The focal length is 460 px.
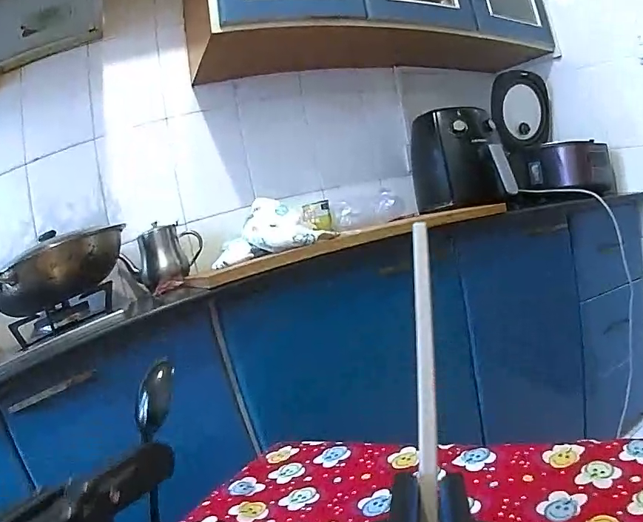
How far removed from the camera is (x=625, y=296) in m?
1.109

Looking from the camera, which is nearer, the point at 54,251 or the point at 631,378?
the point at 54,251

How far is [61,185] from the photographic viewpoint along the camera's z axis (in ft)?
3.383

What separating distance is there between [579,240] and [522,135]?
49.3 centimetres

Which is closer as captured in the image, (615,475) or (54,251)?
(615,475)

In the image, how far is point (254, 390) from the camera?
69.6cm

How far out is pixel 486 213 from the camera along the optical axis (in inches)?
33.57

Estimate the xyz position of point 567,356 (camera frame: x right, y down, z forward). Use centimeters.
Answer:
(61.6, 22.5, 100.1)

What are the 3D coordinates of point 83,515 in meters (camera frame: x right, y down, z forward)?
(-0.090, 0.080, 0.127)

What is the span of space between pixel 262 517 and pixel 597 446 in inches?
12.85

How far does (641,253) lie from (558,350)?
506mm

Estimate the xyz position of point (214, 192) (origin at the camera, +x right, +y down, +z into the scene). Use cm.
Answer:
(-28.7, -19.0, 118.8)

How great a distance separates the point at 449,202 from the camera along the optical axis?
110.8cm

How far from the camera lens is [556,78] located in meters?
1.335

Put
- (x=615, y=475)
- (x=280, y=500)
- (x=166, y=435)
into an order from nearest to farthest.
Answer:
1. (x=615, y=475)
2. (x=280, y=500)
3. (x=166, y=435)

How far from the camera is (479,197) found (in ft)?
3.622

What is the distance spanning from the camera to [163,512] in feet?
2.044

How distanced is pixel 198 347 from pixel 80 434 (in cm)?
23.3

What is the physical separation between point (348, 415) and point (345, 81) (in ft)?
3.322

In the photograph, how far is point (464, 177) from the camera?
3.602 ft

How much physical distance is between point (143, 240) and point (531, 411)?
3.332 ft

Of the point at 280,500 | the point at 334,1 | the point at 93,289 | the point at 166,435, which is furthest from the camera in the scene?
the point at 334,1

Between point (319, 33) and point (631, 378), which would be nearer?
point (319, 33)
